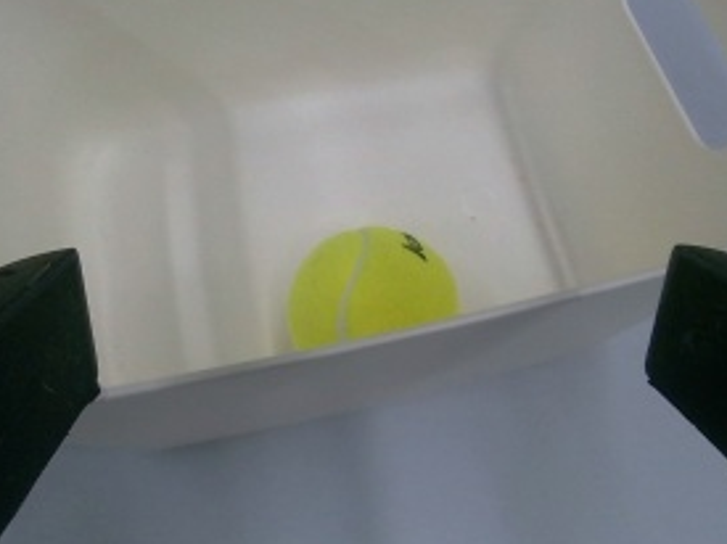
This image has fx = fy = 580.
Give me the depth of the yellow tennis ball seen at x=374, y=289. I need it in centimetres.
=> That's 25.5cm.
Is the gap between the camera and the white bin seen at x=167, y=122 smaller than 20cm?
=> no
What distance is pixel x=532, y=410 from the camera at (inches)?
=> Its depth is about 10.2in.
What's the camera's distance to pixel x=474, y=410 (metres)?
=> Looks like 0.256m.
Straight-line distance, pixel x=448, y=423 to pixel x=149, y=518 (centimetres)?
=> Around 13.2cm.
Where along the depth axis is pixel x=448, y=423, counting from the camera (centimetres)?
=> The depth is 25.3cm.
